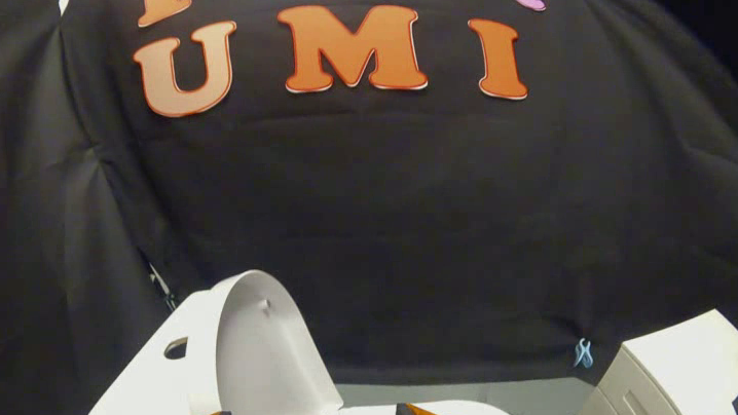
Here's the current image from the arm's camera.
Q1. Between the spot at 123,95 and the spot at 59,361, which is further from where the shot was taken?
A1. the spot at 123,95

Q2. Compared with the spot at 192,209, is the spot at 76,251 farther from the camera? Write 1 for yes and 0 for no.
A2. 0

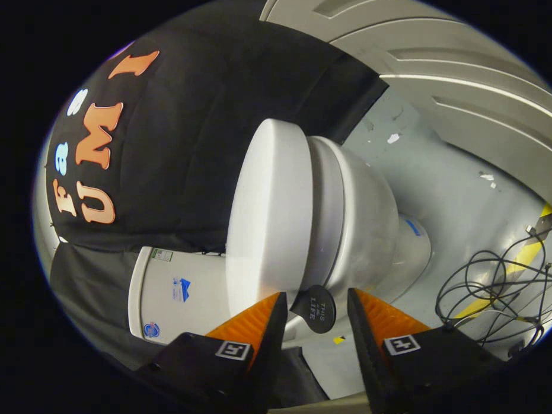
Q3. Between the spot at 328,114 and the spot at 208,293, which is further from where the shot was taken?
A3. the spot at 328,114

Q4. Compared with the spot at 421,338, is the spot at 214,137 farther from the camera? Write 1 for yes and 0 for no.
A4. 1

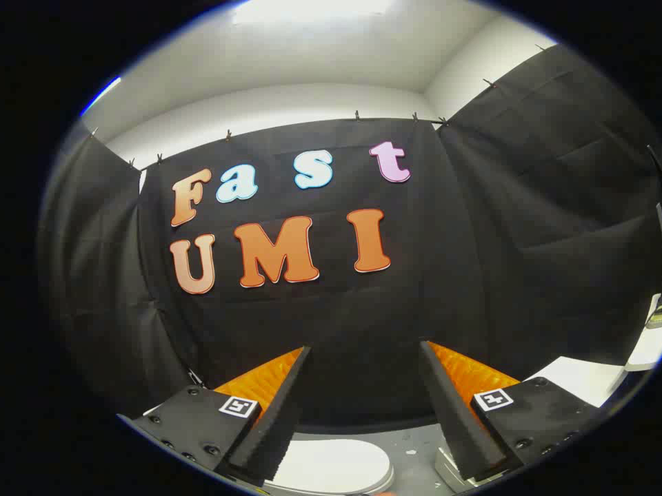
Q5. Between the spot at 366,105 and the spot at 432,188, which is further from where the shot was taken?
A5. the spot at 366,105

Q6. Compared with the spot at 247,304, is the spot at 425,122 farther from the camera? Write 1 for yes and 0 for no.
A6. 1

